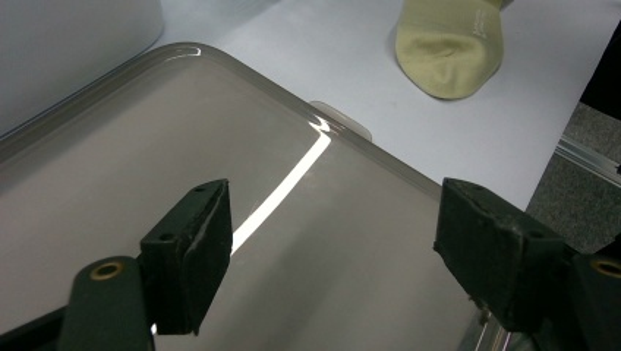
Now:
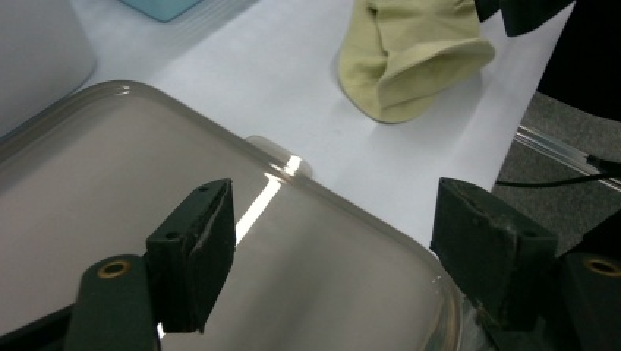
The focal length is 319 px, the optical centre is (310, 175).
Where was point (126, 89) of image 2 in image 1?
[193, 51]
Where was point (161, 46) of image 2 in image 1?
[225, 13]
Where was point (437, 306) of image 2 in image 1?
hidden
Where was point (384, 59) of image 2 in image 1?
[441, 35]
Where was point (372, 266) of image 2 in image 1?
[429, 228]
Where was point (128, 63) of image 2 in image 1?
[194, 27]
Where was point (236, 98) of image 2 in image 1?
[297, 66]
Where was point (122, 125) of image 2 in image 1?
[191, 82]
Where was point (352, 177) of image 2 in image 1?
[408, 146]
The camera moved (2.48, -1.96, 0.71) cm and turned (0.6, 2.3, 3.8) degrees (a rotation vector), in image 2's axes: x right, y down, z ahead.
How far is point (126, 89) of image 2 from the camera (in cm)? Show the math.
Match in image 1: (193, 51)
Lens distortion: small
With the camera's turn undone = (193, 51) rotated by (-0.6, -2.3, -3.8) degrees = (171, 61)
Parallax in x = 171 - 126 = 45 px
Pixels from centre = 171 - 310 = -139 px
Depth = (focal length * move right - pixels from centre * move ahead) / parallax = (319 * 2.48 - (-139) * 0.71) / 45 = (791.12 - (-98.69)) / 45 = 889.81 / 45 = 19.8 cm
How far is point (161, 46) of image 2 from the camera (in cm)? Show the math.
Match in image 1: (225, 13)
Lens distortion: small
With the camera's turn undone = (225, 13) rotated by (-0.6, -2.3, -3.8) degrees = (201, 22)
Parallax in x = 201 - 161 = 40 px
Pixels from centre = 201 - 310 = -109 px
Depth = (focal length * move right - pixels from centre * move ahead) / parallax = (319 * 2.48 - (-109) * 0.71) / 40 = (791.12 - (-77.39)) / 40 = 868.51 / 40 = 21.7 cm
